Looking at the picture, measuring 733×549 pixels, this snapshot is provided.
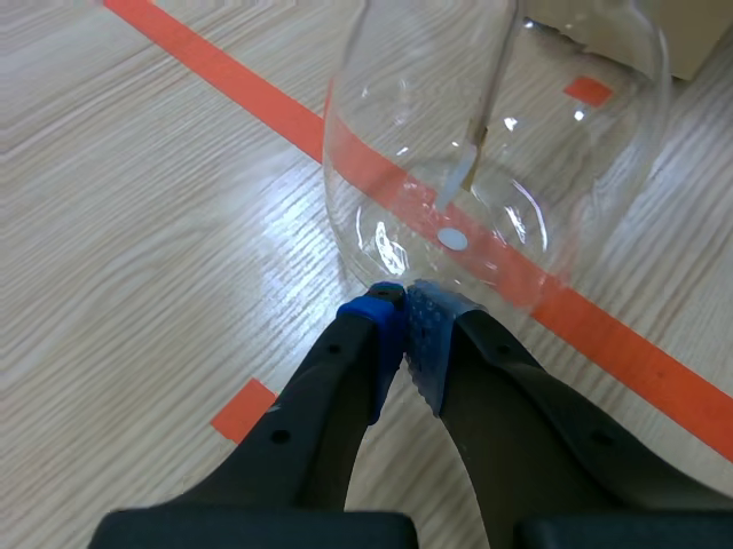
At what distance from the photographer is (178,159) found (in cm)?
19.8

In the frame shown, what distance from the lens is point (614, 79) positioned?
0.220 meters

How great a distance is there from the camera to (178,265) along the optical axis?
0.566 feet

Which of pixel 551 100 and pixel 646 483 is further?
pixel 551 100

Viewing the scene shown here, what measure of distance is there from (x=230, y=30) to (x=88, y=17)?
3.22 inches

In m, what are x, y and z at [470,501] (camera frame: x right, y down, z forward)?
(0.030, 0.065, 0.134)

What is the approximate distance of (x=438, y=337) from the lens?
107 millimetres

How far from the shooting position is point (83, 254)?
0.175 metres

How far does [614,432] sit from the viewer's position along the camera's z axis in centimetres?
6.7

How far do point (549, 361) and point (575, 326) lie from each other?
1.8 cm

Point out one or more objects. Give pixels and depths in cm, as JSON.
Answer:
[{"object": "pale leaf", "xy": [460, 178], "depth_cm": 19.1}, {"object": "electroscope", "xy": [494, 172], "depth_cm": 19.3}, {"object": "thin rod", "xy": [498, 68], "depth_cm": 22.4}]

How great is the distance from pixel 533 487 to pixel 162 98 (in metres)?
0.227

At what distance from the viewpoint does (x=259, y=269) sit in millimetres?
172

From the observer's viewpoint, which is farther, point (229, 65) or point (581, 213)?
point (229, 65)

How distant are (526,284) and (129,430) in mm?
146

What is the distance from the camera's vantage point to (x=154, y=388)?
0.151 metres

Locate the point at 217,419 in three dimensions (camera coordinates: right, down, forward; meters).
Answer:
(-0.050, 0.044, 0.146)

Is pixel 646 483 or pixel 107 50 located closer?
pixel 646 483
